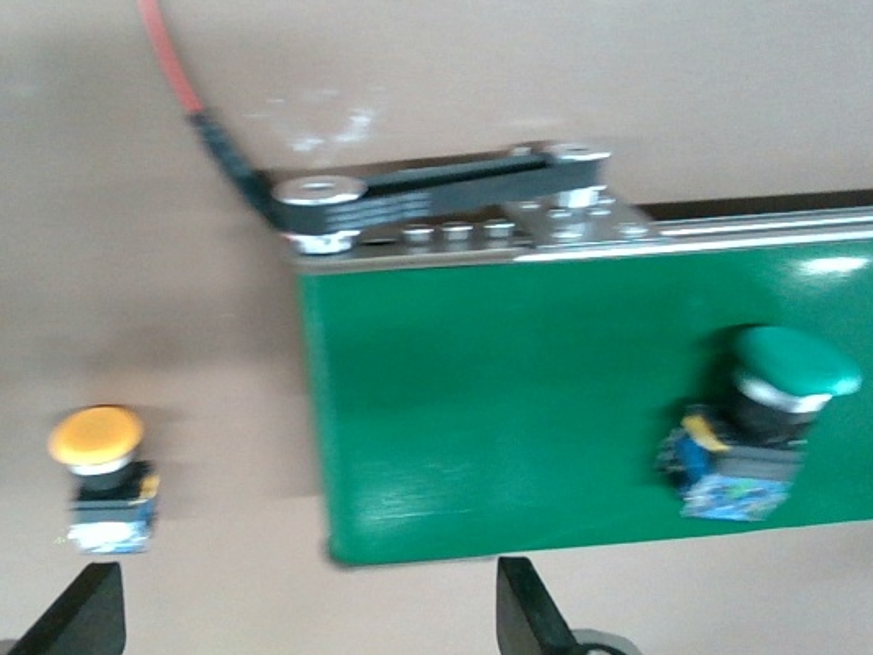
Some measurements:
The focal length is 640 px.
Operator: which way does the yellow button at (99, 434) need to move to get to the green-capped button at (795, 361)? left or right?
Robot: right
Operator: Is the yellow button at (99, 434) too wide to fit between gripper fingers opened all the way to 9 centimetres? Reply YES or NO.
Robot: NO
